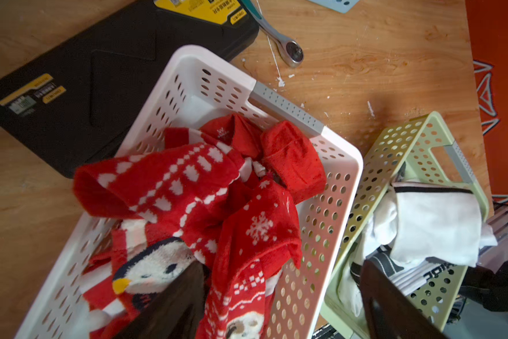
If the robot grabbed at the view's centre and missed the black case at (108, 63), on which side of the black case at (108, 63) did that attempt land, left or right?
A. right
B. left
Answer: A
Suppose the lens is sharp at the distance of the teal handle at (252, 11). Is the yellow label at (60, 89) blurry from being behind the focus or in front of the focus?
A. in front of the focus
B. behind the focus
Answer: A
After img = np.fliplr(img), which side of the teal handle at (252, 11) is the yellow label at (60, 89) on, right or left?
A. left
B. right
Answer: B
Which way would a fan aimed from the teal handle at (252, 11) at the yellow label at (60, 89) push the air, left or right as seen by the camera?
A. right
B. left
Answer: B
Applying a synthetic depth-of-field filter focused right near the lens, which would lose less detail, the yellow label at (60, 89) or the teal handle at (252, 11)?
A. the teal handle
B. the yellow label
Answer: B
Suppose the right side of the image were blacked out. Would the part of the black case at (108, 63) be hidden?
A. no
B. yes
Answer: A
